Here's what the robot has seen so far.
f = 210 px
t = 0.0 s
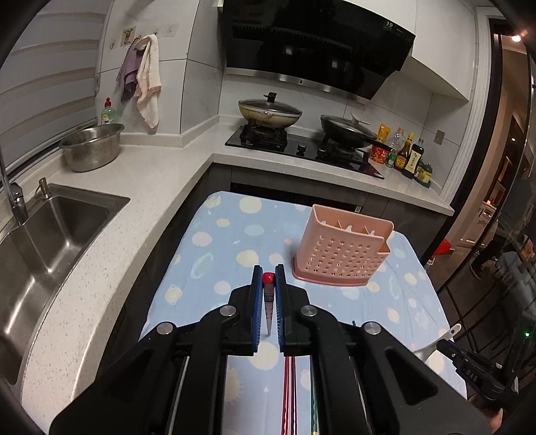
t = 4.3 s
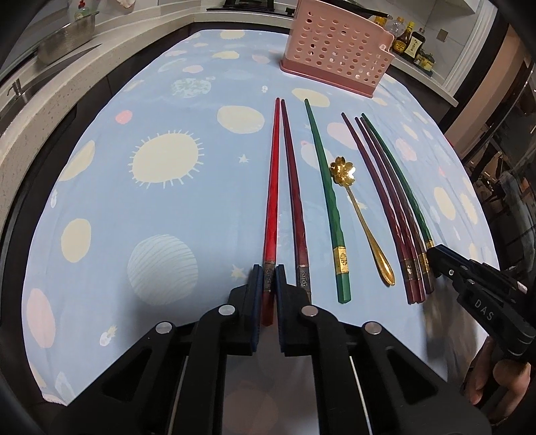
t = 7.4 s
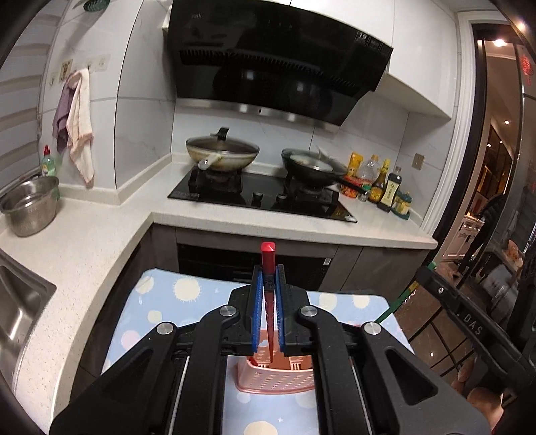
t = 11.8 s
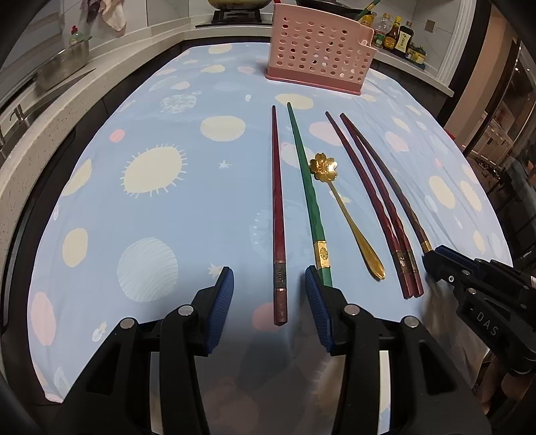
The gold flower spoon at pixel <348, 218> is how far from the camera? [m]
It's roughly 0.158 m from the lens.
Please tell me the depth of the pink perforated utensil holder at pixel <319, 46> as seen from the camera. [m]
The pink perforated utensil holder at pixel <319, 46> sits about 0.241 m away.
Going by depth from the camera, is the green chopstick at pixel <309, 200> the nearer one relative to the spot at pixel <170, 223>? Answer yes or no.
no
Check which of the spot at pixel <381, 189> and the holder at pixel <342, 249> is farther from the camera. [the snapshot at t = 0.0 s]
The spot at pixel <381, 189> is the farther one.
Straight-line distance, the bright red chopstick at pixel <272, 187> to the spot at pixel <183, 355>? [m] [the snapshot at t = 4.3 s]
About 0.129 m apart.
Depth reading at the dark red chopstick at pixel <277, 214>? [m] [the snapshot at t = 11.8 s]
Its depth is about 0.152 m.
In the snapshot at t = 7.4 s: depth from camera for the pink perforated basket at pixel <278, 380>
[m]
0.223 m or so.
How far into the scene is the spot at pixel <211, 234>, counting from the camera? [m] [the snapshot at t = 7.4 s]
The depth is 0.662 m.
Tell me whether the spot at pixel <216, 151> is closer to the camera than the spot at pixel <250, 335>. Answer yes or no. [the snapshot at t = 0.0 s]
no
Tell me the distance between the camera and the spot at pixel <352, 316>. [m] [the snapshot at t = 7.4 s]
0.452 m, roughly.
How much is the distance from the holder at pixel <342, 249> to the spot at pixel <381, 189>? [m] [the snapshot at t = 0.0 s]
Around 0.603 m, point to point.
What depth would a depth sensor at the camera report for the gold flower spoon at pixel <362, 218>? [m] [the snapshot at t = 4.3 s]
I'd say 0.162 m.
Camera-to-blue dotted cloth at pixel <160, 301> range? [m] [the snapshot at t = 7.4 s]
0.380 m.
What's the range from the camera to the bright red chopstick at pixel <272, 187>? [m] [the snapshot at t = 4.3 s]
It's about 0.159 m away.
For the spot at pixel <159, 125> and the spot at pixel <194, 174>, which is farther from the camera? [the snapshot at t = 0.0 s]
It's the spot at pixel <159, 125>.
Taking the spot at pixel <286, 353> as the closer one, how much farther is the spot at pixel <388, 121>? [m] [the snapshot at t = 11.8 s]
That's about 0.168 m.
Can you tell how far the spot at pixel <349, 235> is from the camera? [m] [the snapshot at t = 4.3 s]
The spot at pixel <349, 235> sits about 0.151 m away.
